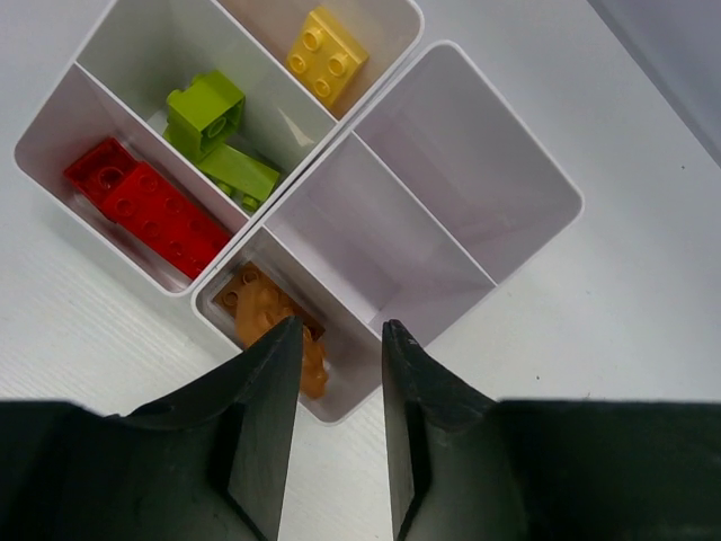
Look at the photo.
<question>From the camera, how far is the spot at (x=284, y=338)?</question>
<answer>About 0.122 metres.</answer>
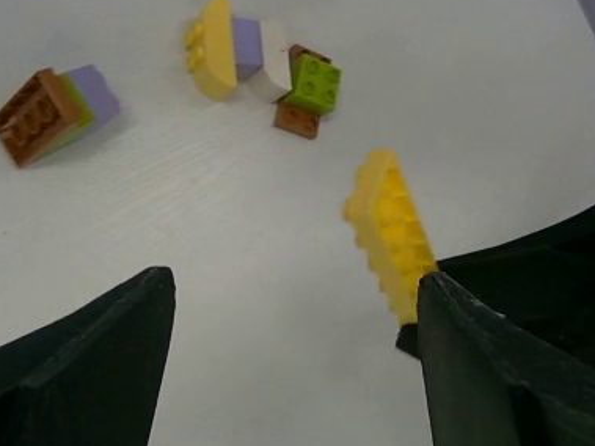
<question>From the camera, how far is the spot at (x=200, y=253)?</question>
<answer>About 0.399 metres.</answer>
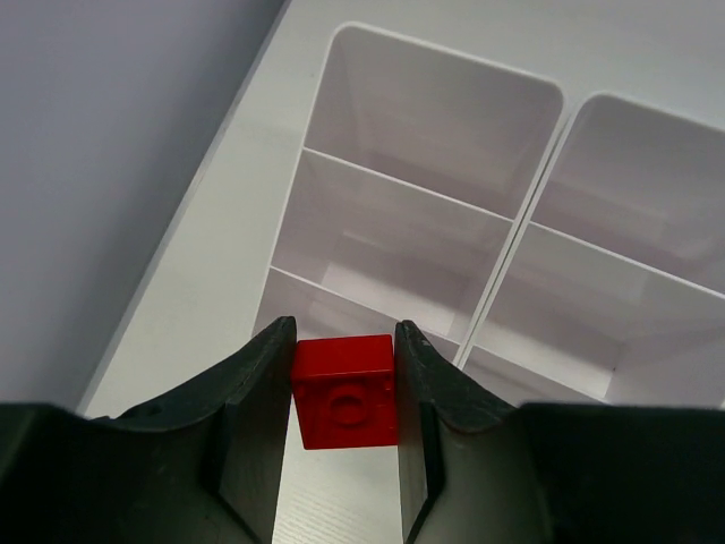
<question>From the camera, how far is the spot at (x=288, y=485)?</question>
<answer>About 0.267 metres.</answer>
